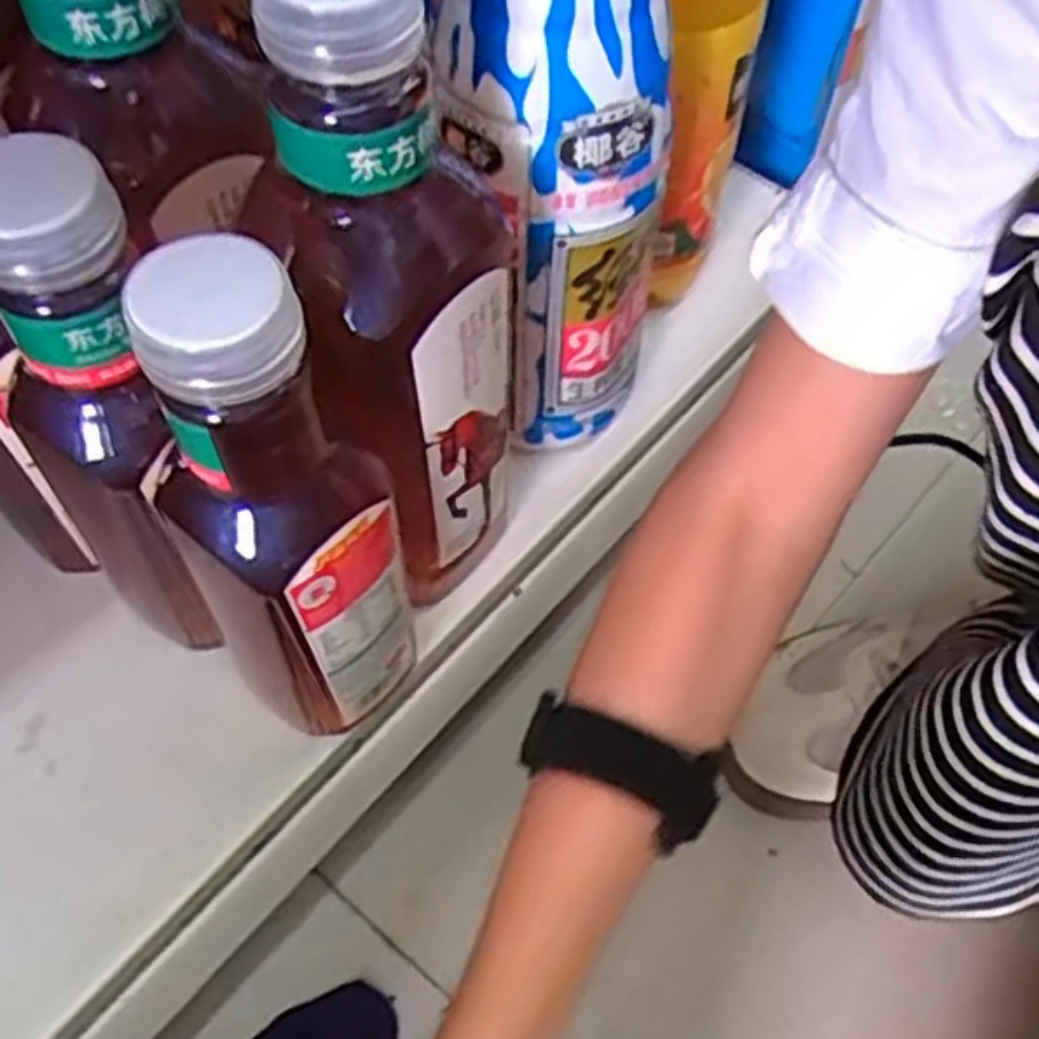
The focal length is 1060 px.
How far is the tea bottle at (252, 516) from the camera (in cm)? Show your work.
Opposite edges: (154, 252), (378, 709)
Physical size ≈ 16.2 cm
Size in pixels = √((378 − 154)² + (709 − 252)²) = 509 px
Depth = focal length × physical size ÷ size in pixels = 1060 × 16.2 ÷ 509 = 33.7 cm
